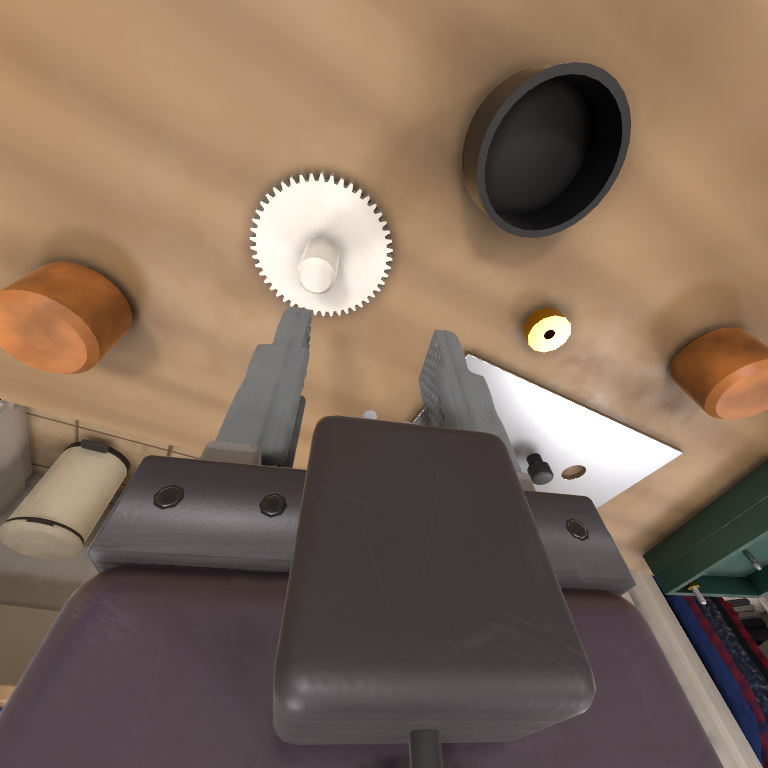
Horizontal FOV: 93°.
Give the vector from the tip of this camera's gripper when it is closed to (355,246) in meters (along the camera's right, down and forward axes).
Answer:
(-0.009, -0.056, 0.034)

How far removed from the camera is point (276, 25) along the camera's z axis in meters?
0.142

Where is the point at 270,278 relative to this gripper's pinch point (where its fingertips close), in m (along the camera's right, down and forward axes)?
(-0.056, -0.042, 0.043)

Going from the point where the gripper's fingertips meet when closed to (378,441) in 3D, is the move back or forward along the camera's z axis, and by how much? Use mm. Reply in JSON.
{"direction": "back", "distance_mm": 104}

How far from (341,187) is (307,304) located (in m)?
0.066

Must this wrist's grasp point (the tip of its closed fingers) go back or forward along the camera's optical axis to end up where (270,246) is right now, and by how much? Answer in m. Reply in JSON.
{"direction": "forward", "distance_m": 0.033}

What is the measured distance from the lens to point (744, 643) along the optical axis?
201.5 centimetres

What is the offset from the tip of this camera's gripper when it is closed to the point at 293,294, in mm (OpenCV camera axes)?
(-45, -35, 50)

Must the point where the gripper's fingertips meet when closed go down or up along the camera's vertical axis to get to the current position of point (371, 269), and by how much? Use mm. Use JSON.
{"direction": "up", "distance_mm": 47}

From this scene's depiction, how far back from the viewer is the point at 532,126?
0.511 feet

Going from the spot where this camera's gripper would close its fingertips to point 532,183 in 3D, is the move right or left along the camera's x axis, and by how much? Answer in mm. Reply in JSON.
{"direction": "right", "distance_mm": 76}

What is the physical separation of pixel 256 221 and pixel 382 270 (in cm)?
6.8

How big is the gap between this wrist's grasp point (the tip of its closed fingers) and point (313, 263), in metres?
0.047

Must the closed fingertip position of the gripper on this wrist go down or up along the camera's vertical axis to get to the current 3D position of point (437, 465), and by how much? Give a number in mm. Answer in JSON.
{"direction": "down", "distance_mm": 28}

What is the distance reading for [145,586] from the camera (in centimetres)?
5.2

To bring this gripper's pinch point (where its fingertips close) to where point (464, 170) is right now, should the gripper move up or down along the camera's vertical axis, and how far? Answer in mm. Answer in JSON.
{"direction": "up", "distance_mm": 80}

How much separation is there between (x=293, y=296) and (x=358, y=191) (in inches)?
2.63

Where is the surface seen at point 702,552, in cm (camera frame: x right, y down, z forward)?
(32.6, 17.2, 37.1)

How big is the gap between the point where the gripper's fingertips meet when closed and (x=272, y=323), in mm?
95

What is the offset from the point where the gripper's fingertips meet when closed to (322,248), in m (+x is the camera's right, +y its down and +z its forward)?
(-0.023, -0.049, 0.017)
